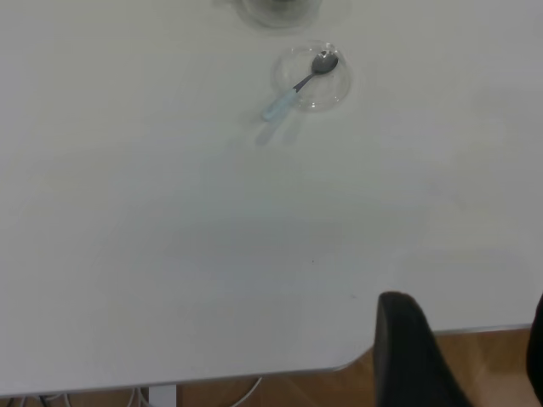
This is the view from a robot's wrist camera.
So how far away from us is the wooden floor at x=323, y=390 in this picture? About 1.306 metres
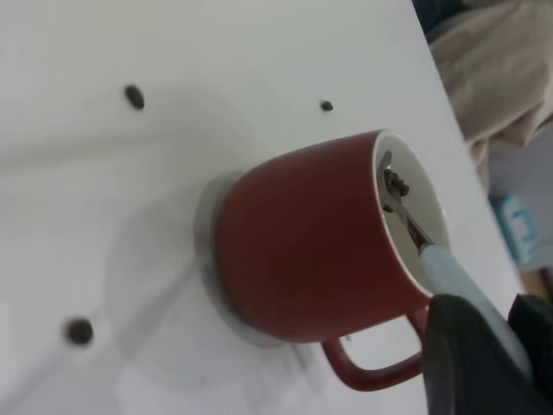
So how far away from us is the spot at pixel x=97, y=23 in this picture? About 0.231 metres
